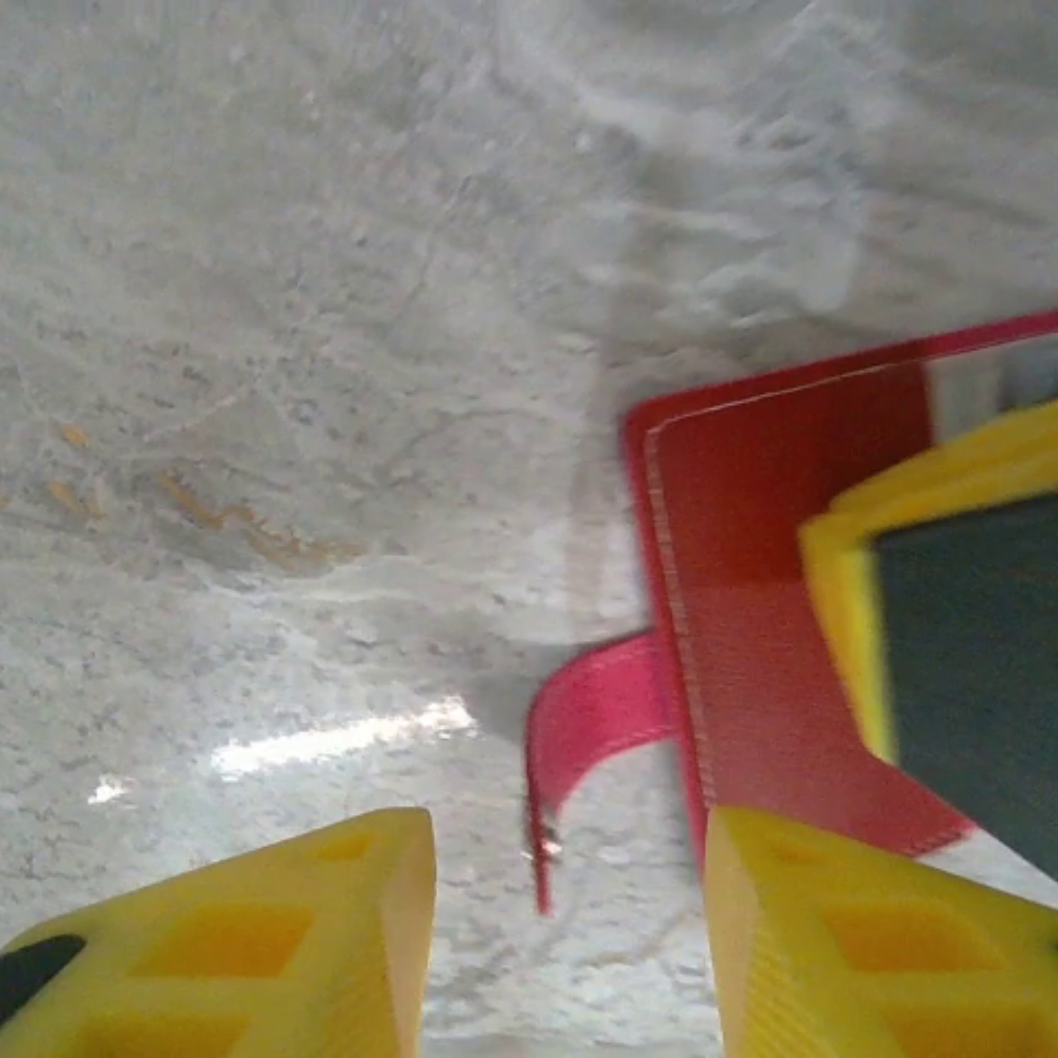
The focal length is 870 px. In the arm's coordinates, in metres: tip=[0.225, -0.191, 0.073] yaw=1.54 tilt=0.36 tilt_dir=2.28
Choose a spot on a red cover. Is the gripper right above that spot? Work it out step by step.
Red cover: at (735, 461)
Where the gripper would land: (475, 664)
Offset right in the image: about 0.046 m
Offset up in the image: about 0.033 m
Image right, in the arm's axes = (cos(yaw), sin(yaw)) = (cos(1.54), sin(1.54)) = (0.031, 1.000)
Image up, in the arm's axes = (-sin(yaw), cos(yaw)) = (-1.000, 0.031)
Move = offset right * image right + offset up * image up = 0.046 * (0.031, 1.000) + 0.033 * (-1.000, 0.031) = (-0.032, 0.047) m
Goal = tip + move = (0.225, -0.191) + (-0.032, 0.047) = (0.193, -0.144) m
Distance to move = sqrt((-0.032)^2 + 0.047^2) = 0.057 m
Lined up (within 0.02 m)? 0.057 >= 0.02, so no
